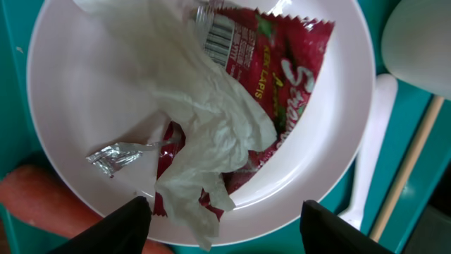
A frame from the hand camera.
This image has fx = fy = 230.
The teal tray at (30,240) and the white plastic fork at (385,90): which one is farther from the gripper's fingertips? The teal tray
Consider the white plate at (91,106). Is the white plastic fork at (385,90) to its right or its left in the image? Right
On the screen, to get to the teal tray at (30,240), which vertical direction does the white plate at (91,106) need to take? Down
